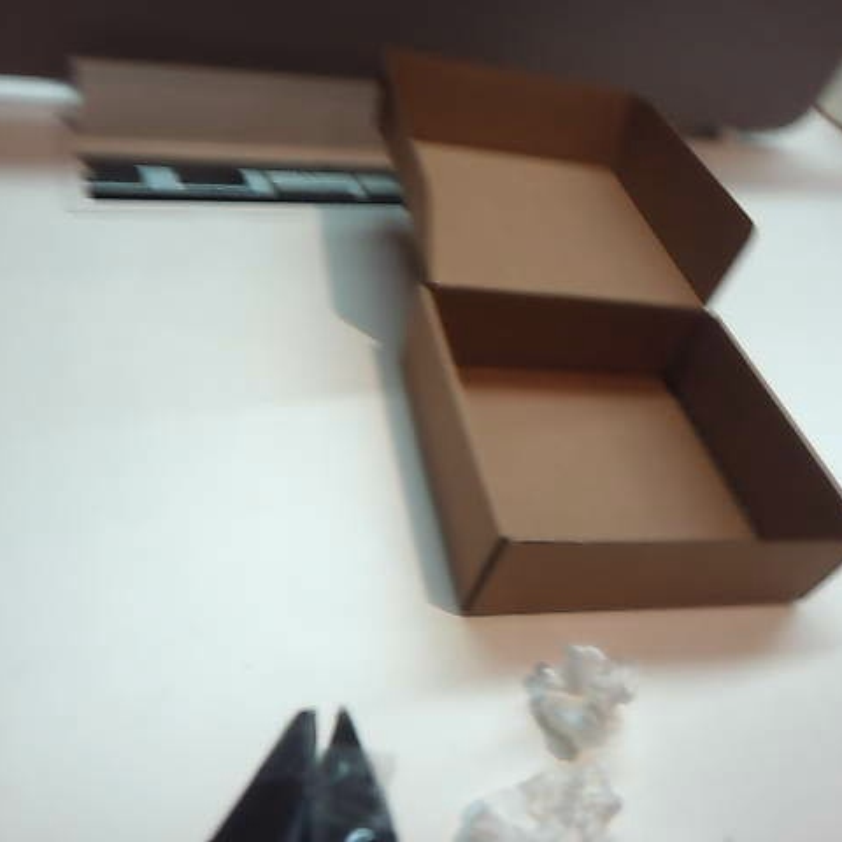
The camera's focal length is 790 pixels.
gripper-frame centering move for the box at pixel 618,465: 14 centimetres right, 18 centimetres down
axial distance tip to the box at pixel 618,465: 35 centimetres
